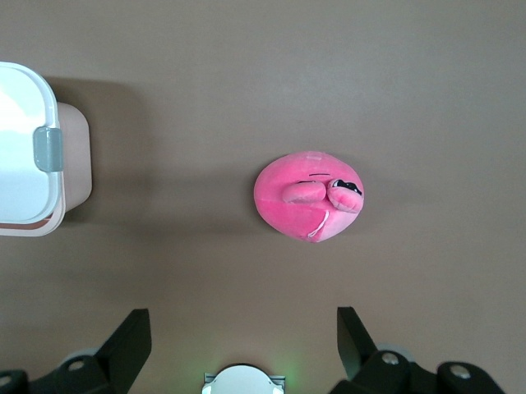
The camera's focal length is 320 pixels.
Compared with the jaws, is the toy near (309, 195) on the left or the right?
Confirmed: right.

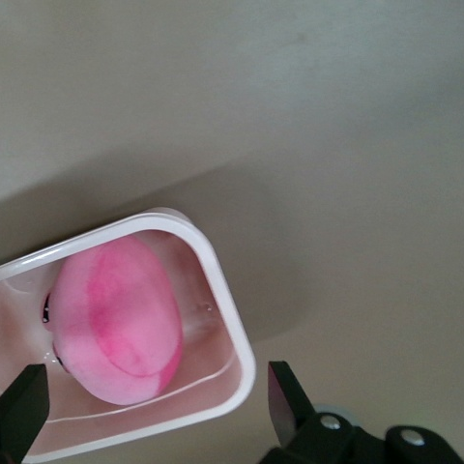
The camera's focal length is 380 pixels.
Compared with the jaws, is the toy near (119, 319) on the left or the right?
Confirmed: left.

